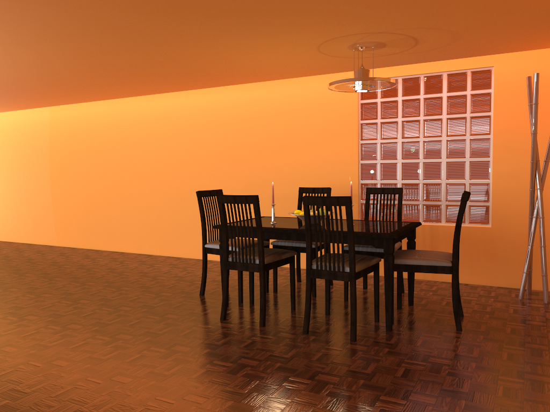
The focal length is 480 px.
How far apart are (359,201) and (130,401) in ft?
9.16

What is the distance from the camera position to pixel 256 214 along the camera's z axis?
284 cm

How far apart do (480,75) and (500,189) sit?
90 centimetres

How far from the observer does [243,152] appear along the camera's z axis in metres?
4.78

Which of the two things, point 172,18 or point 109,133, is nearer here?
point 172,18

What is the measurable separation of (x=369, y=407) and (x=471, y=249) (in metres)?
2.33

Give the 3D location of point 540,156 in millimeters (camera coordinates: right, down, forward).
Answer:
(1979, -371, 3556)

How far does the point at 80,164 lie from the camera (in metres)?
5.90

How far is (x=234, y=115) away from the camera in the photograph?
4793mm

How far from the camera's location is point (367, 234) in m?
2.74

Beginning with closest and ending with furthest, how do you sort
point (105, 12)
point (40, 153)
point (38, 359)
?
point (105, 12) → point (38, 359) → point (40, 153)

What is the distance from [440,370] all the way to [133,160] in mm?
4250

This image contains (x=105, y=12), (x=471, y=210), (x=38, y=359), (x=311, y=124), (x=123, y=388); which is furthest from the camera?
(x=311, y=124)

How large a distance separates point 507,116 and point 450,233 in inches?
39.5

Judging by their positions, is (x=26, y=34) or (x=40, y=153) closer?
(x=26, y=34)

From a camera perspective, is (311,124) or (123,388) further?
(311,124)

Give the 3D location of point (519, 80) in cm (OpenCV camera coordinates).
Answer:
(184, -95, 358)

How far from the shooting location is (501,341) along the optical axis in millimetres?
2581

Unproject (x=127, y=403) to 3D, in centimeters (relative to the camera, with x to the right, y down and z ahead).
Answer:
(-61, 81, 196)

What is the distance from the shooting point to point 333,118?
430 centimetres

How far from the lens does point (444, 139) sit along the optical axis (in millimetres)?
3884

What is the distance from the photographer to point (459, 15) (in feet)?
7.93

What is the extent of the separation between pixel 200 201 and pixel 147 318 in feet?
3.15
